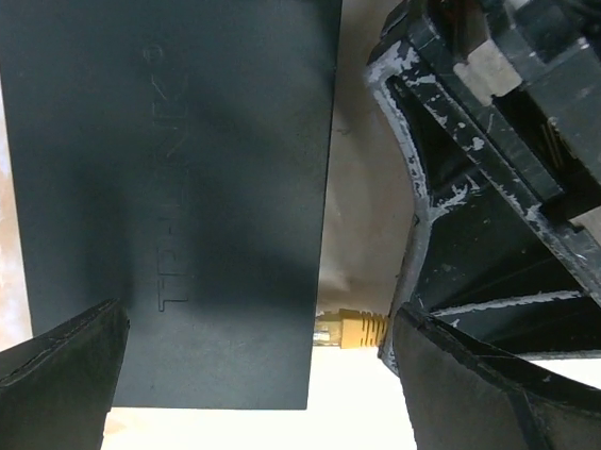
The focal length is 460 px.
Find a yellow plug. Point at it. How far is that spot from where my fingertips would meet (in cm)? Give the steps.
Where the fingertips would meet: pixel (255, 315), depth ≈ 14.9 cm
Yellow plug: pixel (346, 329), depth ≈ 17.4 cm
Forward = object depth - fingertip depth = 17.4 - 14.9 = 2.5 cm
Right of the fingertips ≈ 3.4 cm
Down from the fingertips ≈ 0.9 cm
Straight-line distance = sqrt(forward^2 + right^2 + down^2) = sqrt(2.5^2 + 3.4^2 + 0.9^2) = 4.3 cm
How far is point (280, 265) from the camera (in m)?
0.158
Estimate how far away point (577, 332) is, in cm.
12.9
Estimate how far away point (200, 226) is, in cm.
15.1
